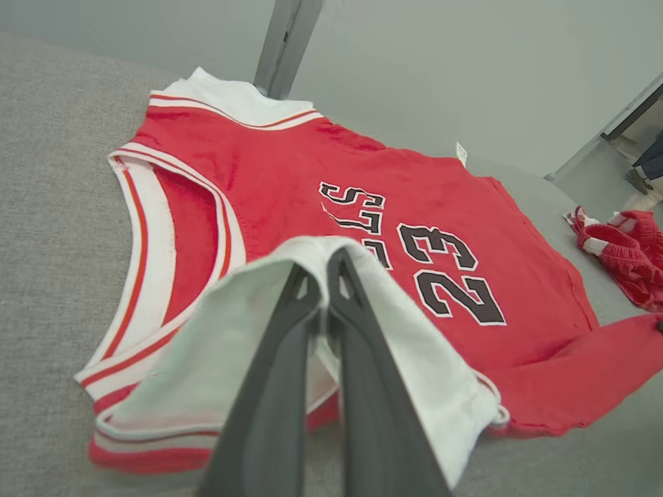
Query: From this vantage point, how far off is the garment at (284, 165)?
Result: About 26.8 cm.
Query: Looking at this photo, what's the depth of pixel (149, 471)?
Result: About 13.2 cm.
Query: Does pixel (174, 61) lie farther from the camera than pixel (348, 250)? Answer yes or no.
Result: Yes.
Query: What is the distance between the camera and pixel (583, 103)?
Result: About 90.7 cm.
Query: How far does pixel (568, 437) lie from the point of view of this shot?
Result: About 24.4 cm.
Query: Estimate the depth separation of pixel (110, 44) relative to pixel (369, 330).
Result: About 43.0 cm.
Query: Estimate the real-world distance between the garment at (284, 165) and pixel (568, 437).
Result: About 29.1 cm.
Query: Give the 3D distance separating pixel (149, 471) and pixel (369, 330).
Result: About 12.4 cm.
